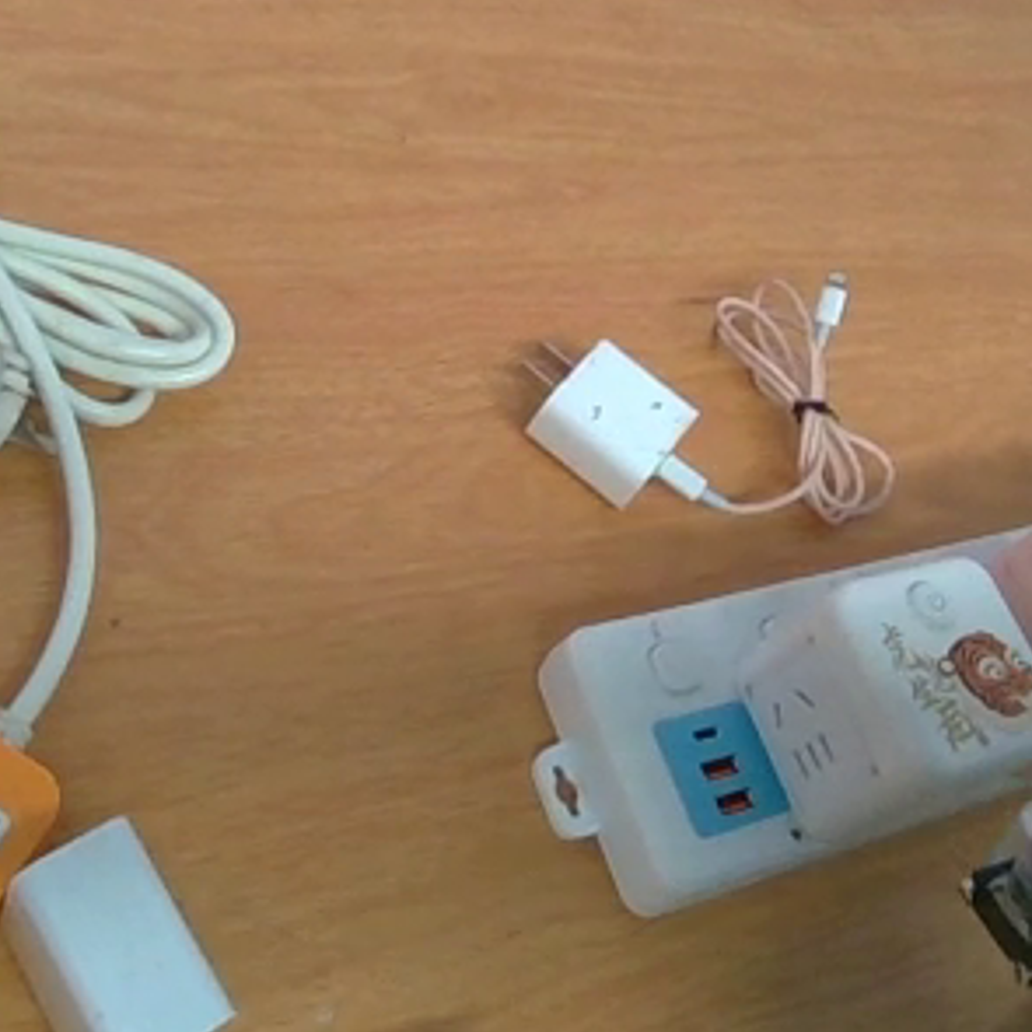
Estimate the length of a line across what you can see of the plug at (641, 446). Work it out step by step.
Real span ≈ 7.2 cm
Opposite edges: (541, 364), (698, 493)
Apparent span = √((698 − 541)² + (493 − 364)²) = 203 px
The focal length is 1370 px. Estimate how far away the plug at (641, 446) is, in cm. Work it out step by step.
Depth = focal length × real span ÷ apparent span = 1370 × 7.2 ÷ 203 = 48.6 cm
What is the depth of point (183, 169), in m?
0.484
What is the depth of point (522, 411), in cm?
47.3
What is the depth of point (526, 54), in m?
0.584
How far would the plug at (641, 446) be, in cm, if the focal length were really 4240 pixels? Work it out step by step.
Depth = focal length × real span ÷ apparent span = 4240 × 7.2 ÷ 203 = 150.4 cm
